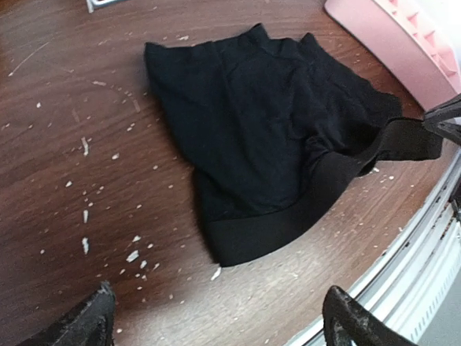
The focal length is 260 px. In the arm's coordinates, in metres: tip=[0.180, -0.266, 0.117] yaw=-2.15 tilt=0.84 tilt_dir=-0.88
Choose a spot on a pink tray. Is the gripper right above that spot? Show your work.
Pink tray: at (385, 18)
Spot straight below the gripper: (177, 282)
Offset right in the picture ≈ 0.278 m
Offset up in the picture ≈ 0.339 m
Picture right, in the arm's axes = (cos(yaw), sin(yaw)) = (cos(-2.15), sin(-2.15)) = (-0.547, -0.837)
Picture up, in the arm's axes = (-sin(yaw), cos(yaw)) = (0.837, -0.547)
Move = offset right × picture right + offset up × picture up = 0.278 × (-0.547, -0.837) + 0.339 × (0.837, -0.547) = (0.132, -0.418) m
Target = tip + move = (0.180, -0.266) + (0.132, -0.418) = (0.312, -0.684) m
Length of the move = √(0.132² + (-0.418)²) = 0.438 m
Lined up (within 0.02 m)? 0.438 ≥ 0.02, so no
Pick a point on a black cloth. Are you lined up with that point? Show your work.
Black cloth: at (276, 124)
Spot straight below the gripper: (177, 282)
Offset right in the picture ≈ 0.089 m
Offset up in the picture ≈ 0.145 m
Picture right, in the arm's axes = (cos(yaw), sin(yaw)) = (cos(-2.15), sin(-2.15)) = (-0.547, -0.837)
Picture up, in the arm's axes = (-sin(yaw), cos(yaw)) = (0.837, -0.547)
Move = offset right × picture right + offset up × picture up = 0.089 × (-0.547, -0.837) + 0.145 × (0.837, -0.547) = (0.073, -0.154) m
Target = tip + move = (0.180, -0.266) + (0.073, -0.154) = (0.253, -0.420) m
Length of the move = √(0.073² + (-0.154)²) = 0.170 m
Lined up (within 0.02 m)? 0.170 ≥ 0.02, so no
